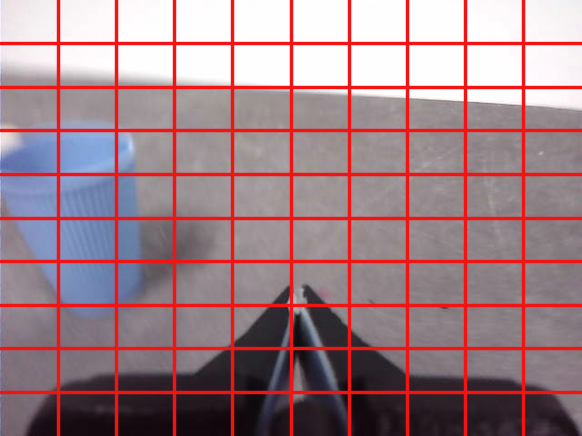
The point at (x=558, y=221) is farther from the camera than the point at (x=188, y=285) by 0.083 metres.
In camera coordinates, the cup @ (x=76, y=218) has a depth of 0.236 metres.
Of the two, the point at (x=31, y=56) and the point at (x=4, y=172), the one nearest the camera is the point at (x=4, y=172).
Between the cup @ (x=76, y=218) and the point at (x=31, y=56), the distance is 0.684 metres.
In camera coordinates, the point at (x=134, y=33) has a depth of 0.703 metres.
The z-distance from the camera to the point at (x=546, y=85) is 0.664 metres.
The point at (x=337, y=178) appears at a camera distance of 0.463 metres.
